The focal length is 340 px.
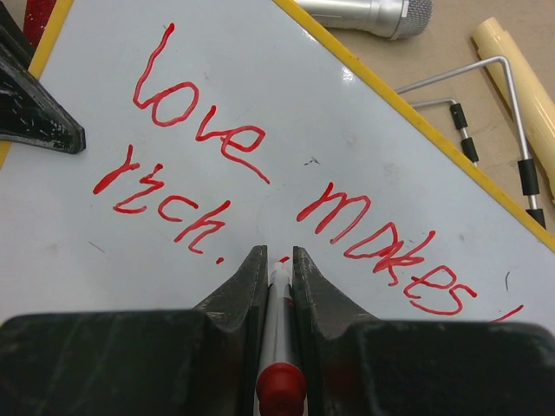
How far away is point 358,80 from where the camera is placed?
0.527 feet

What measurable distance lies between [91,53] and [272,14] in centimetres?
9.0

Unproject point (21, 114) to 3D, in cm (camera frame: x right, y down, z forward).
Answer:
(-13.1, -4.9, 16.8)

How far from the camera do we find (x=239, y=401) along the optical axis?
6.5 cm

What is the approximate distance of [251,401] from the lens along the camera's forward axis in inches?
2.82

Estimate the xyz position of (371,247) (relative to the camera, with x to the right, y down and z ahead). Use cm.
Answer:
(5.0, 1.9, 19.4)

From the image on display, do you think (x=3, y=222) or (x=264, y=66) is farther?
(x=3, y=222)

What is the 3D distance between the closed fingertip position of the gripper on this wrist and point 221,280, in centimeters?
7.1

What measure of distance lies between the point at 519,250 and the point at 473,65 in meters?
0.15

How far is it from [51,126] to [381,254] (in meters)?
0.19

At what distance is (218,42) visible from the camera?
0.16 metres

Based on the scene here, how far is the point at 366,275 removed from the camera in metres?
0.20

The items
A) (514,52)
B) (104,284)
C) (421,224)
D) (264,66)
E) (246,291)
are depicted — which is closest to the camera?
(246,291)

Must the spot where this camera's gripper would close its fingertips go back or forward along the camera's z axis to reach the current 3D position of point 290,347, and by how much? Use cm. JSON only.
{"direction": "back", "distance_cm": 6.6}

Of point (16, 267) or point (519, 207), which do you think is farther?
point (16, 267)

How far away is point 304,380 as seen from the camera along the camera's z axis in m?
0.07

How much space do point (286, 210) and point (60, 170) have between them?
0.13 m

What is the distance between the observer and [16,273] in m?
0.21

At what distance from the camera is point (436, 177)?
0.18 meters

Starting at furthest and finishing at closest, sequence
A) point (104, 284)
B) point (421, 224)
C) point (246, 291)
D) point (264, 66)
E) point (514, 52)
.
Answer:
point (514, 52) > point (104, 284) > point (421, 224) > point (264, 66) > point (246, 291)

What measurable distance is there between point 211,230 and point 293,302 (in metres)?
0.09

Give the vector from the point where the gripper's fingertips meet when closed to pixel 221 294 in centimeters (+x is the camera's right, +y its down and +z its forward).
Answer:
(-1.6, 0.4, -5.6)

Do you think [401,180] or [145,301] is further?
[145,301]

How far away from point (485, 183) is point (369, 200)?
5.9 centimetres

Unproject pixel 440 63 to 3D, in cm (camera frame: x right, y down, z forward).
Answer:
(16.6, -15.9, 35.8)

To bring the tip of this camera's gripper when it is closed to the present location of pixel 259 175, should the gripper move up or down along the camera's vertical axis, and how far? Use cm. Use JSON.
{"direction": "up", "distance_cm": 3.8}

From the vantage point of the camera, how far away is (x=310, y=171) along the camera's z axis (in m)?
0.18
